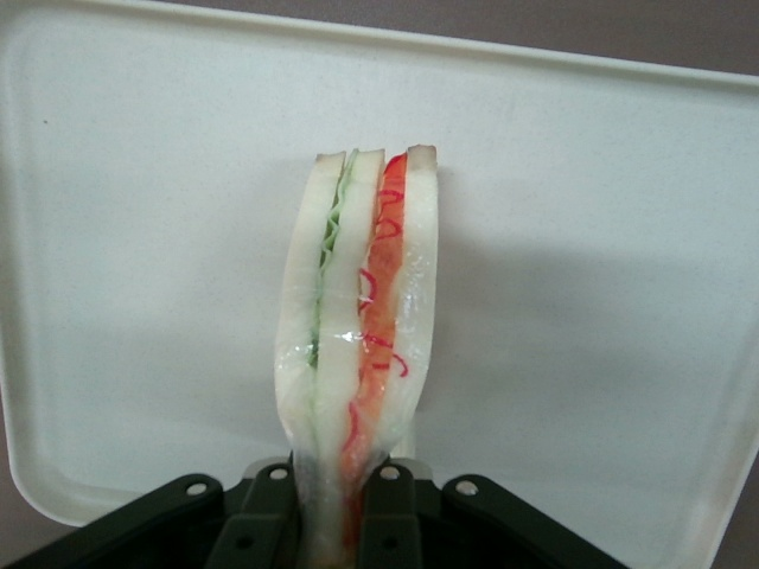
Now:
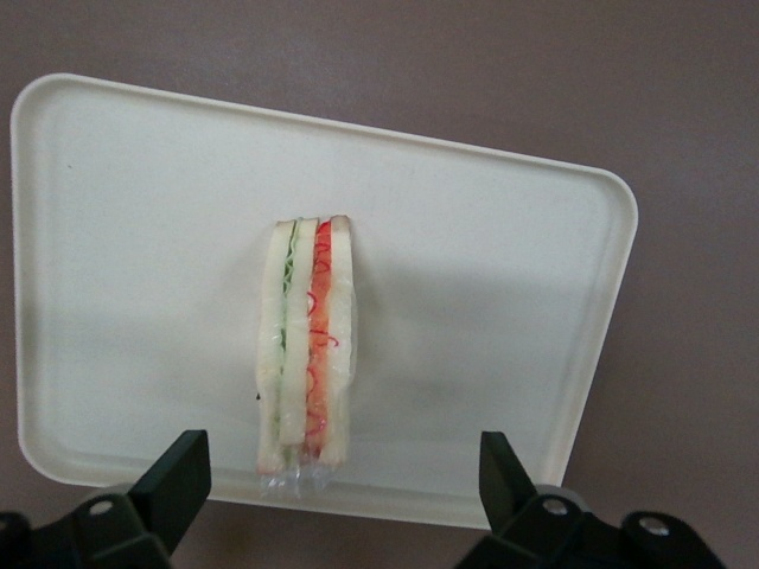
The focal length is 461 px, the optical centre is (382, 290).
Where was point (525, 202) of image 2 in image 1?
[682, 145]
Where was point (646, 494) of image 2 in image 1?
out of view
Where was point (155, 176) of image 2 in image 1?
[156, 129]
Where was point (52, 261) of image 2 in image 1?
[35, 249]
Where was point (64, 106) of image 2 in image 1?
[30, 35]
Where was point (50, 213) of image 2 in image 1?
[26, 186]
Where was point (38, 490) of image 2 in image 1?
[41, 528]
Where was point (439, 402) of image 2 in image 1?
[543, 431]
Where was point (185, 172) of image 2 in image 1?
[194, 122]
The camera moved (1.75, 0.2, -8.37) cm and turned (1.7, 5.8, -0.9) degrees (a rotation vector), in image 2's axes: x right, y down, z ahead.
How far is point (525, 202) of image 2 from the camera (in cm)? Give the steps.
Match in image 1: (682, 145)
Lens distortion: small
Corrected for the turn = (682, 145) rotated by (-1.7, -5.8, 0.9) degrees = (619, 172)
Disparity in x = 619 − 525 = 94 px
Pixels from centre = 619 − 382 = 237 px
Depth = (focal length × move right − pixels from centre × move ahead) / disparity = (461 × 1.75 − 237 × (-8.37)) / 94 = (806.75 − (-1983.69)) / 94 = 2790.44 / 94 = 29.7 cm
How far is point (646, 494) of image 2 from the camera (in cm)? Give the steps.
Match in image 1: out of view, so can't triangulate
Estimated depth ≈ 35.3 cm
